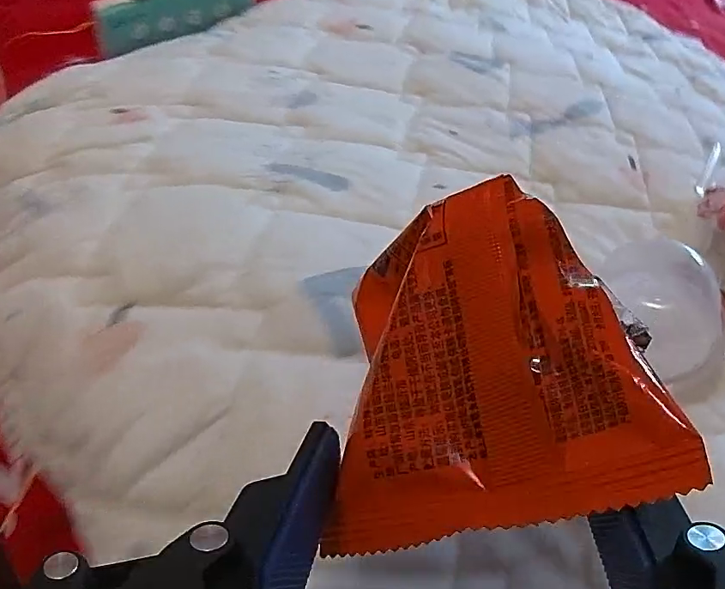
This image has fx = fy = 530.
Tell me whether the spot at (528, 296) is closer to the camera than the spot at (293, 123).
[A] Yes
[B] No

[A]

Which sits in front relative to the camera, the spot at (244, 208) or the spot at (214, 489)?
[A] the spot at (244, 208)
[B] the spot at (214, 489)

[B]

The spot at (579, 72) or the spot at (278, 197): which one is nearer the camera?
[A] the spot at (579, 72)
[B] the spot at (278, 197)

[B]

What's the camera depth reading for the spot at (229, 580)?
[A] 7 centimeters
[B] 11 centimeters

[A]

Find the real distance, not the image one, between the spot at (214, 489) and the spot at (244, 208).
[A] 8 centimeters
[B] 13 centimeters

[B]

